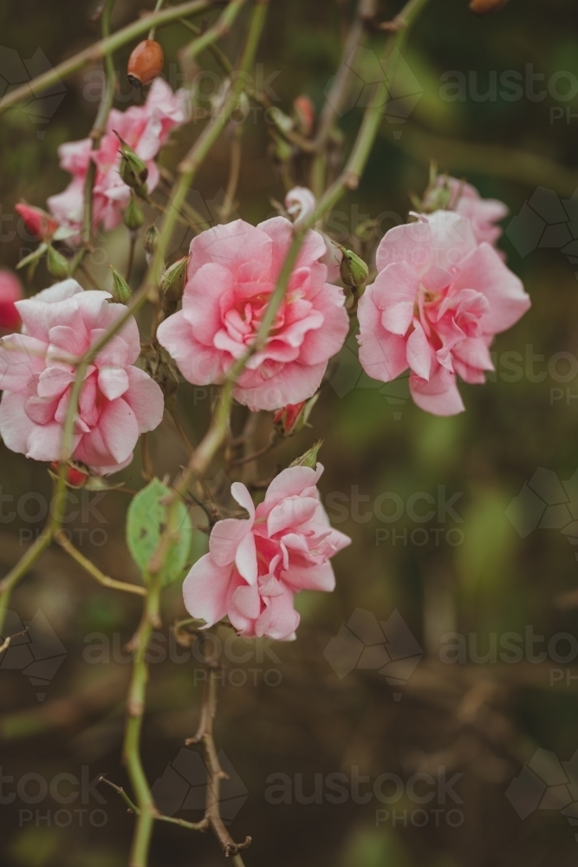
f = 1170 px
In this picture, how far from the camera is the green leaf at pixel 157,529?
[A] 185 millimeters [B] 549 millimeters [C] 318 millimeters [D] 107 millimeters
=> [C]
How far do you reckon the unopened bud at pixel 133,169 is from the pink rose at pixel 436,309?
[A] 293 millimeters [B] 103 millimeters [C] 174 millimeters
=> [B]
Range to the brown twig at pixel 215,769?
[A] 338 millimeters [B] 946 millimeters [C] 565 millimeters
=> [A]
